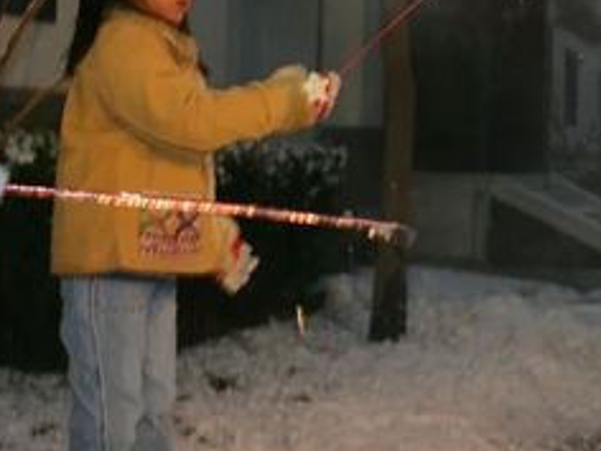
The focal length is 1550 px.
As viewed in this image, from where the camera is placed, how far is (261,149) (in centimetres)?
1024

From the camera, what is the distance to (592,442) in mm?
6899

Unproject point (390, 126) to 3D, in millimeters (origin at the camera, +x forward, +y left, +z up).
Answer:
(9688, -565, 622)

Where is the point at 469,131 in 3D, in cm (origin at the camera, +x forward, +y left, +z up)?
(1753, -191, 107)

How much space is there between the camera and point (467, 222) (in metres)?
17.2

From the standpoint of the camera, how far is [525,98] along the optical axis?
1810cm

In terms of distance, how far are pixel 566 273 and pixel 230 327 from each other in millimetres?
6250

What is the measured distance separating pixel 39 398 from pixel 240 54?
710cm

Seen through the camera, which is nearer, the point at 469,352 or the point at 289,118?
the point at 289,118

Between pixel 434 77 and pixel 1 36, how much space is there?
985cm

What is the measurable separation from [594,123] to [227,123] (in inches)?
872

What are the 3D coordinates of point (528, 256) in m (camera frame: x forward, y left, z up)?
(16.76, -2.45, -0.33)

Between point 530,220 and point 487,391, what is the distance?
359 inches

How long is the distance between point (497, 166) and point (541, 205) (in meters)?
1.07

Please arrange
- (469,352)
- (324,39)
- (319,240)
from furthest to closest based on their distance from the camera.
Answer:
(324,39) → (319,240) → (469,352)

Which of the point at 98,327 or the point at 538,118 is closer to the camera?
the point at 98,327

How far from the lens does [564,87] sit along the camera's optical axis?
906 inches

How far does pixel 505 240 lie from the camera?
16934 millimetres

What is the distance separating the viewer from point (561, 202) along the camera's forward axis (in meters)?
17.2

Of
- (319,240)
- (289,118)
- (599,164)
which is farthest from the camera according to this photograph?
(599,164)

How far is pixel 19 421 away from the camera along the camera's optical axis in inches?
260

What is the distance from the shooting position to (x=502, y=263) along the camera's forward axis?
1644 cm

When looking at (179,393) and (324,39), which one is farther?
(324,39)
